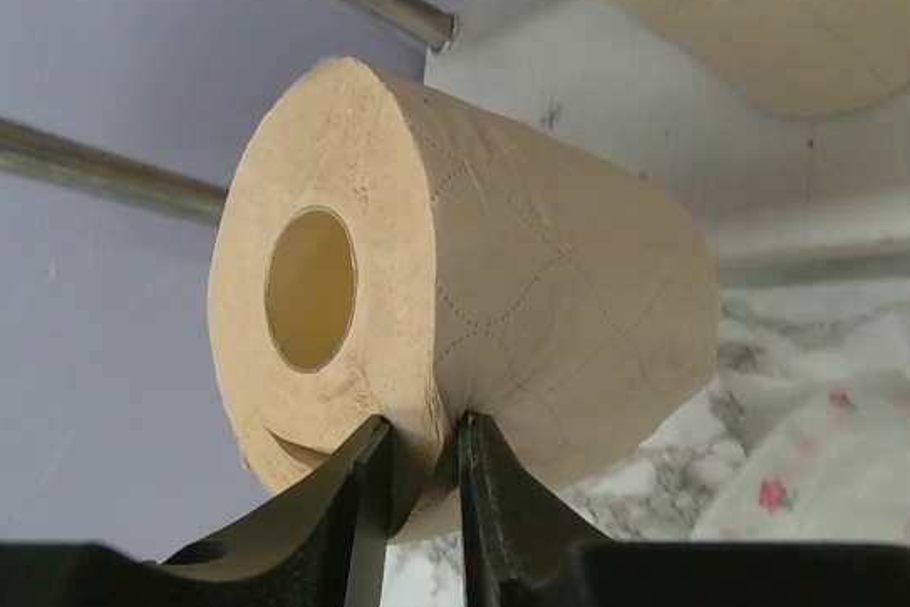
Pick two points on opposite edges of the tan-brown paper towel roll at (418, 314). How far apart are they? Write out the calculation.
Real span ≈ 14.1 cm
Edges: (217, 239), (674, 409)
Span in the image = sqrt((674 - 217)^2 + (409 - 239)^2) = 488 px
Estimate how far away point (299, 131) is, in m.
0.157
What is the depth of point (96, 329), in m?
0.440
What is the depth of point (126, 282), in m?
0.450
